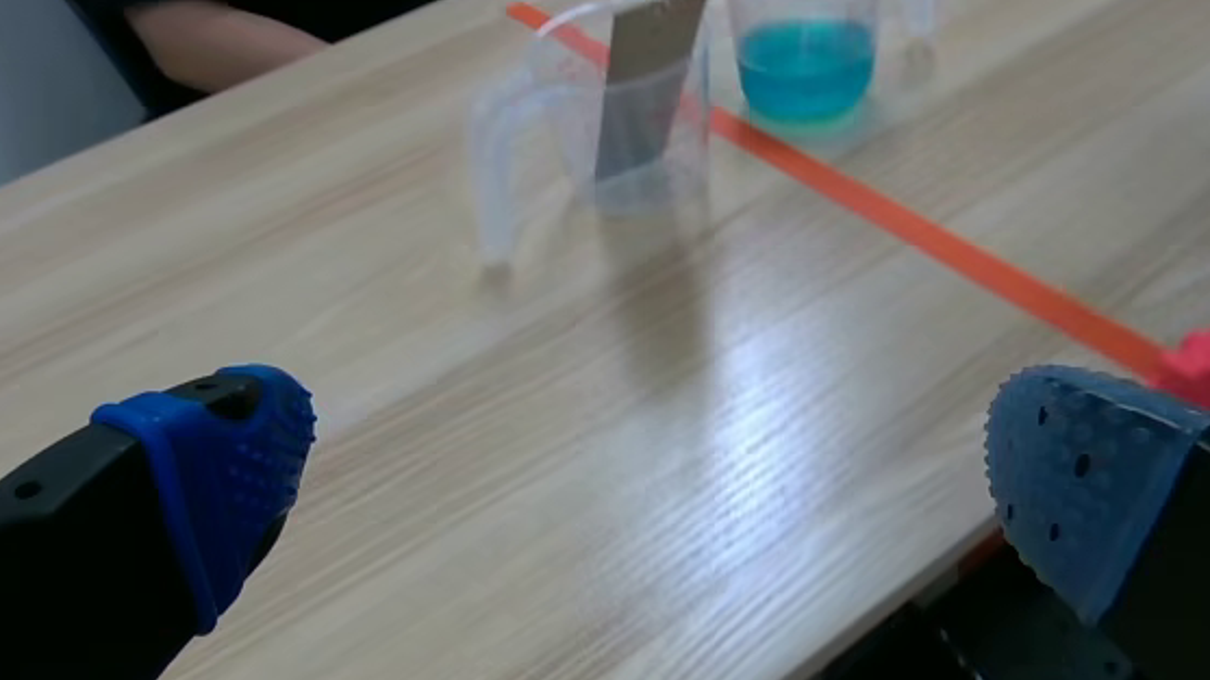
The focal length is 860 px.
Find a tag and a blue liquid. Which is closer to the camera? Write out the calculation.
Tag: at (654, 33), depth ≈ 40.0 cm
Blue liquid: at (804, 68), depth ≈ 46.9 cm
Compare the depths: 40.0 < 46.9
Answer: tag
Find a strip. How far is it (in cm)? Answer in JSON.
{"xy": [982, 268], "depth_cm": 38.9}
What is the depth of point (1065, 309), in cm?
36.4
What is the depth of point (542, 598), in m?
0.31
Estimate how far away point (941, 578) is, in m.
0.31
